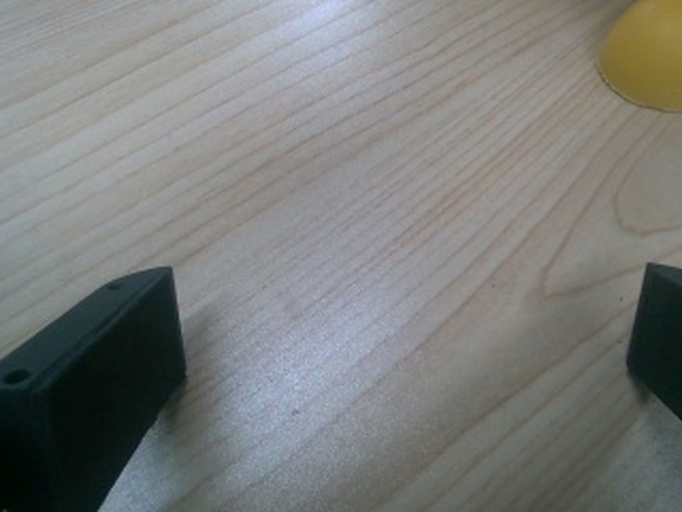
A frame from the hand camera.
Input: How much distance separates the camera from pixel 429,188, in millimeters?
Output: around 117 millimeters
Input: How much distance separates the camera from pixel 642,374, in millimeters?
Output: around 91 millimeters
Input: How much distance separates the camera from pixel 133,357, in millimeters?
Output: around 71 millimeters
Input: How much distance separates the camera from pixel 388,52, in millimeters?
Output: around 138 millimeters
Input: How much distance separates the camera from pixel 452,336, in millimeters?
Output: around 100 millimeters
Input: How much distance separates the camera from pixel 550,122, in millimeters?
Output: around 125 millimeters
